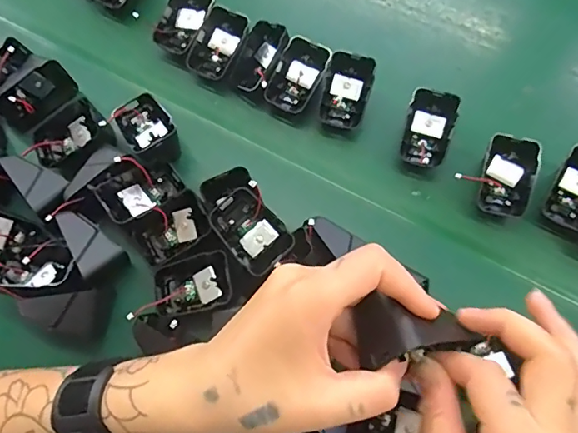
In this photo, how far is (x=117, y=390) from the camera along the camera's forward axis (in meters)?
0.26

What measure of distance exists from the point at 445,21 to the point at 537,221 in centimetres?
23.4

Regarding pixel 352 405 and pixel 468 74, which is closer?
pixel 352 405

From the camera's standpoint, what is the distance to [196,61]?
47.9 centimetres

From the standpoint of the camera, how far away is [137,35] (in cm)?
51.8

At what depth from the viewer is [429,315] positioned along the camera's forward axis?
24.0 cm

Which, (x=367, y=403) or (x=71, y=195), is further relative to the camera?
(x=71, y=195)

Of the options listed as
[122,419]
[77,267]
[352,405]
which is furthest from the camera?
[77,267]

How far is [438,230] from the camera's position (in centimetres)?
42.8

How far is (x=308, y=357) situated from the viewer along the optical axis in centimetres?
22.3

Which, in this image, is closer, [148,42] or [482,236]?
[482,236]

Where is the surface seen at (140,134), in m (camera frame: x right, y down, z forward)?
(-0.137, -0.076, 0.444)

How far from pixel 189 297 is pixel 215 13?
0.920 ft

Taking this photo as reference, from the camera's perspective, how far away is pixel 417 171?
454mm

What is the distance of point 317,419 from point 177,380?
0.07 metres

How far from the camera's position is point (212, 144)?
447 mm

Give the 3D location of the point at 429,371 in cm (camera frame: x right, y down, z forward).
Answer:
(7.3, 8.1, 24.9)

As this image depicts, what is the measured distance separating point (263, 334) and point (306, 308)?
0.03 meters

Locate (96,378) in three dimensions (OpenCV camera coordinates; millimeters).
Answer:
(-109, 92, 271)

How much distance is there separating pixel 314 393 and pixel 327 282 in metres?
0.05

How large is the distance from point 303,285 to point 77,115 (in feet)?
1.05

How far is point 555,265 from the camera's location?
16.67 inches

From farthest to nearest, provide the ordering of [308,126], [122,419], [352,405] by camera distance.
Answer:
[308,126]
[122,419]
[352,405]
